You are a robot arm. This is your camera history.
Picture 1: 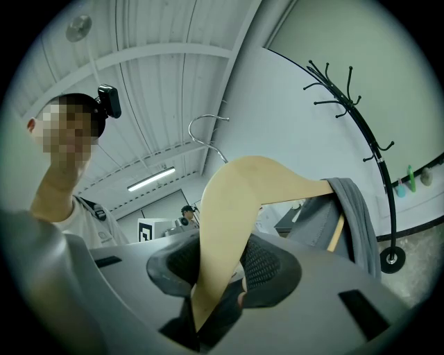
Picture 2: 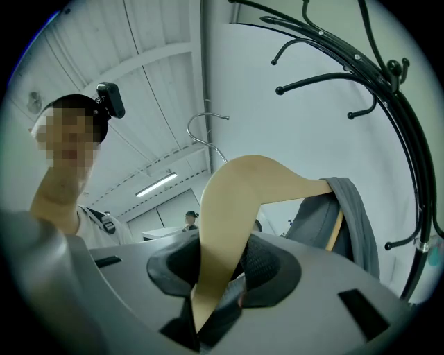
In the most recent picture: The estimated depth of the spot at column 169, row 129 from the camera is 5.3 feet.
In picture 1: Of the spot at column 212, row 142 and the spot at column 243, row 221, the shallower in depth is the spot at column 243, row 221.
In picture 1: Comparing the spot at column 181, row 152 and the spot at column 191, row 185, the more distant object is the spot at column 191, row 185.
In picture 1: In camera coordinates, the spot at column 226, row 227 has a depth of 0.3 feet.
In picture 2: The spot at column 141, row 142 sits 4.8 feet from the camera.
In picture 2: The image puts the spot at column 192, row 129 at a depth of 6.1 feet.
